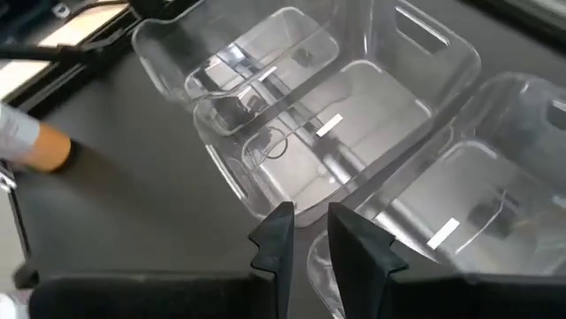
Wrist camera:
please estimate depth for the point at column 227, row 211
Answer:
36.9 centimetres
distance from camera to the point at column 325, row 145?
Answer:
37.3 centimetres
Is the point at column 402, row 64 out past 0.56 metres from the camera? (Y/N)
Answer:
N
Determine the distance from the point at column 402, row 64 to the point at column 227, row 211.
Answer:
28.7 centimetres
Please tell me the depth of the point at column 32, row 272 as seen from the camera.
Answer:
39.5 centimetres
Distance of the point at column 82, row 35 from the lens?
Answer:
54.6 centimetres
